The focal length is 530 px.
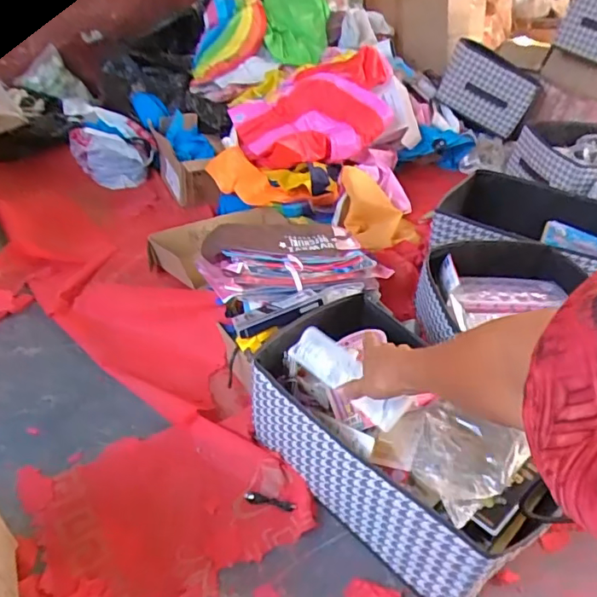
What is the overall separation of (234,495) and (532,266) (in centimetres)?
77.1

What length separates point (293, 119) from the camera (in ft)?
5.07

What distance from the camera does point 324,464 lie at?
0.74m

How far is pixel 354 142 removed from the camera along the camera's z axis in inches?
60.99

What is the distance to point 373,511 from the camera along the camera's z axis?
0.70 metres

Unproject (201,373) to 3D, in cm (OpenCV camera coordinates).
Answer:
(-18.7, 14.5, 102.0)

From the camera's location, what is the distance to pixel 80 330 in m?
1.12

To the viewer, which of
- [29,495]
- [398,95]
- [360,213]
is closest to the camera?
[29,495]

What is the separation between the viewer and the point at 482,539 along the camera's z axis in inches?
24.87

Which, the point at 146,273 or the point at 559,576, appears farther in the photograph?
the point at 146,273

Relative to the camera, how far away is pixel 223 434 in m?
0.88

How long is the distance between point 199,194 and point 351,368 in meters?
0.91

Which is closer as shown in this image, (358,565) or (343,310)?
(358,565)

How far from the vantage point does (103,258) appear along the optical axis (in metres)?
1.24

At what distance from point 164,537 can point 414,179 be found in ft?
4.41

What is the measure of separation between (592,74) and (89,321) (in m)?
1.73

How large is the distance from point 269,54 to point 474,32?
105.6cm

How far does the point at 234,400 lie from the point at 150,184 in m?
0.88

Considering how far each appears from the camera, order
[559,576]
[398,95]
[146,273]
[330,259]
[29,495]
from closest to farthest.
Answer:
[559,576] → [29,495] → [330,259] → [146,273] → [398,95]

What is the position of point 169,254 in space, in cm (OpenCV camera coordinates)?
(-27.9, -9.5, 114.3)

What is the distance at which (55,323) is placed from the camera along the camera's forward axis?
1.12m

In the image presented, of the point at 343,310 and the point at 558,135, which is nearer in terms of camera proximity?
the point at 343,310

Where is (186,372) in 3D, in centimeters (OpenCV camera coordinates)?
(-21.8, 14.3, 102.9)
